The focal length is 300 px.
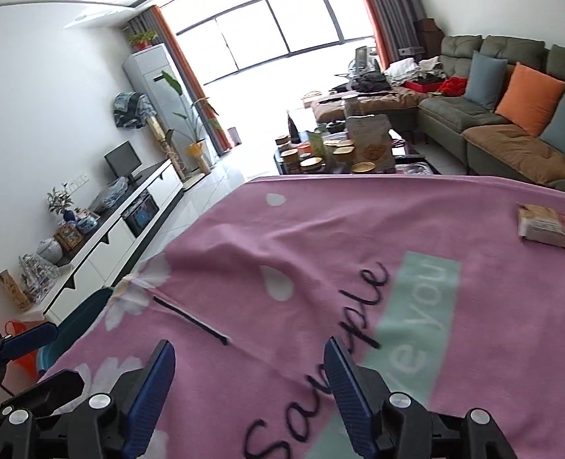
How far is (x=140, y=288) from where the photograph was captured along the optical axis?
0.29 meters

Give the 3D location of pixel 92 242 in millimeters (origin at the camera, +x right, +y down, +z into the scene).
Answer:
(-1201, 47, 1587)

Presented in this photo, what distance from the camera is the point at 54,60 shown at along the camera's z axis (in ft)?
5.59

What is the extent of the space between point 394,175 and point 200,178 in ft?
9.63

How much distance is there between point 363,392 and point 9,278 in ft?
6.13

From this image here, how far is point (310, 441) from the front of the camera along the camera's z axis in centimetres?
12.3

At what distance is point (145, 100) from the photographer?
260.6cm

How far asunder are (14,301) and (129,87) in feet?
8.60

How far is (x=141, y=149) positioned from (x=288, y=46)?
288.4 centimetres

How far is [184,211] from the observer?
249.2cm

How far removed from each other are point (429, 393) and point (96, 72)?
3355 mm

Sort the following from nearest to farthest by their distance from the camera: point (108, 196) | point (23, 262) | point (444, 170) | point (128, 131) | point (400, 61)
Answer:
point (23, 262) → point (444, 170) → point (108, 196) → point (400, 61) → point (128, 131)

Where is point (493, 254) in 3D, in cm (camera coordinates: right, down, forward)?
(16.6, 1.2, 18.6)

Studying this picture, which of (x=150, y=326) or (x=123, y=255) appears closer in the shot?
(x=150, y=326)

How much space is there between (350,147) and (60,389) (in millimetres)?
962

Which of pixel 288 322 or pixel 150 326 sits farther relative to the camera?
pixel 150 326

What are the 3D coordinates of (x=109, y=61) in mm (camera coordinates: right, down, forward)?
(-1805, -1966, 2453)

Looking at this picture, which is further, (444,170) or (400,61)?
(400,61)

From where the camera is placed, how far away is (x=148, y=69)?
2.65 m

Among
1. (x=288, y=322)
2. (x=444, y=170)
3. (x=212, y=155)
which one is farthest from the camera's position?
(x=212, y=155)

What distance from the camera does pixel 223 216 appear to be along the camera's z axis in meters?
0.36

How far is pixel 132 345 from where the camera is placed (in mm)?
223

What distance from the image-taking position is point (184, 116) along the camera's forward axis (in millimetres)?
2958
